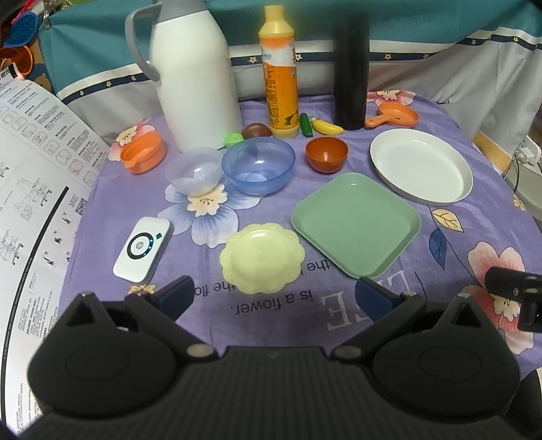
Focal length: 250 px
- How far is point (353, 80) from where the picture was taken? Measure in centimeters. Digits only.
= 37.7
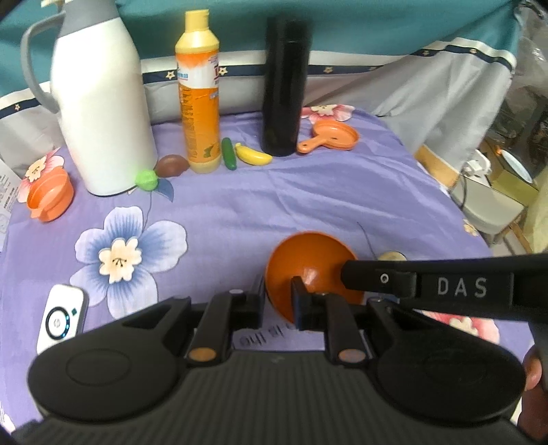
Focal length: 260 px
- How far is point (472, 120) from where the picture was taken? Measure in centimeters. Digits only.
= 43.6
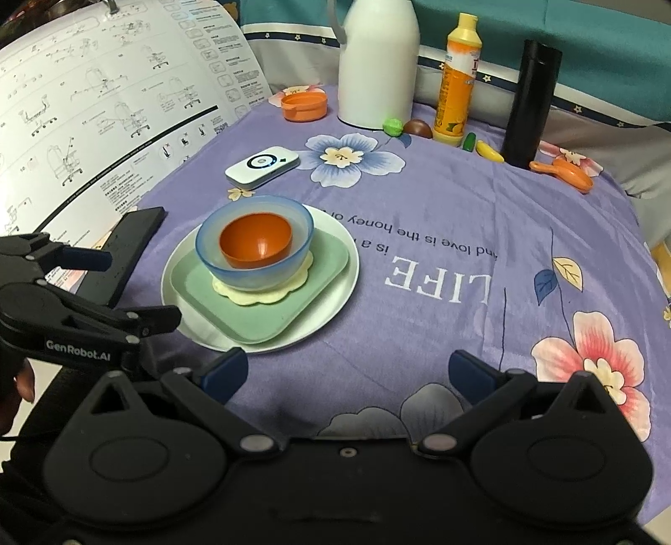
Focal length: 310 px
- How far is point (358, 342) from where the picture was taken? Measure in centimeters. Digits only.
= 24.7
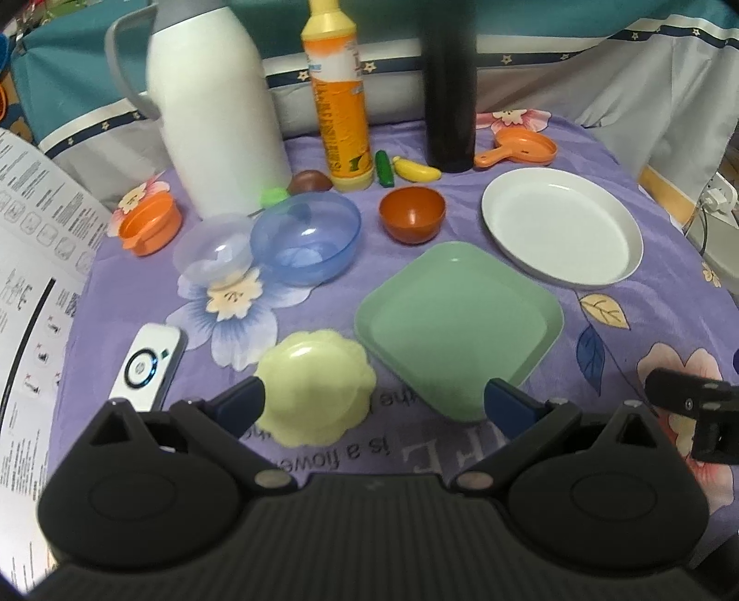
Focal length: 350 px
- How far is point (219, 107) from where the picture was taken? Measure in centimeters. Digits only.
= 29.3
